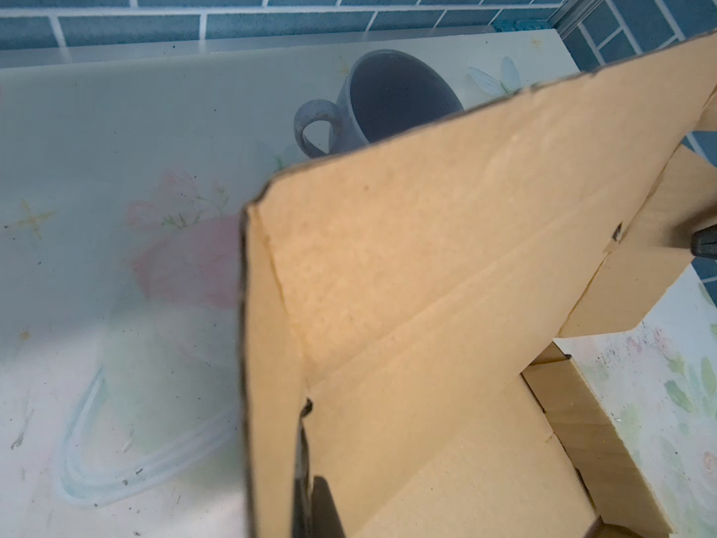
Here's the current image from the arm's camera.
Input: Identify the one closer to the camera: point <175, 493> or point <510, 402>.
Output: Point <175, 493> sits closer.
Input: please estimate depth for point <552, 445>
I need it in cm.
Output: Estimated at 34.7 cm.
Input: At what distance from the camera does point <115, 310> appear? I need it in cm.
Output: I'd estimate 20.3 cm.
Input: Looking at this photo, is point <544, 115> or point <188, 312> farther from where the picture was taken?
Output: The more distant is point <188, 312>.
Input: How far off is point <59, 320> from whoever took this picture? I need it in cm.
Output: The depth is 18.6 cm.
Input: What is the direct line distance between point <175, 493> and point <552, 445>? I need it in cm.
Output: 34.3 cm
